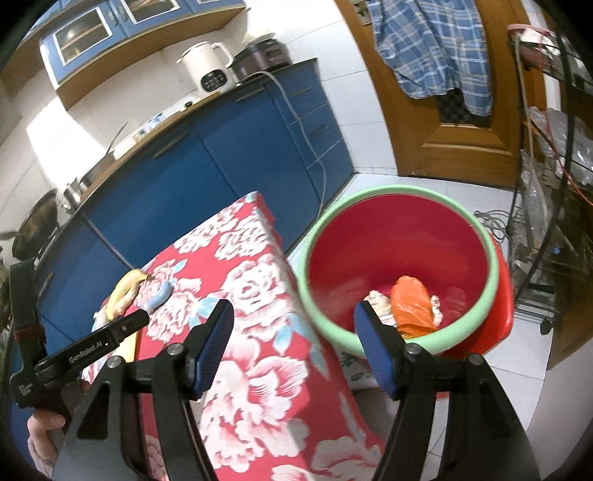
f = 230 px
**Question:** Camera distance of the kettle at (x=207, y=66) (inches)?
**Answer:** 27.1 inches

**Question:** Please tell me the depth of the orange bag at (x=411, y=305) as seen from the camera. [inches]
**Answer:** 14.0 inches

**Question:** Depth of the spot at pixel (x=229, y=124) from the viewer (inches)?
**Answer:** 29.3 inches

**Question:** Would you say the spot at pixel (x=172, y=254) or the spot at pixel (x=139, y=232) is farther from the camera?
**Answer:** the spot at pixel (x=139, y=232)

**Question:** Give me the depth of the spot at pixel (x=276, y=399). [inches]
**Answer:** 6.3 inches

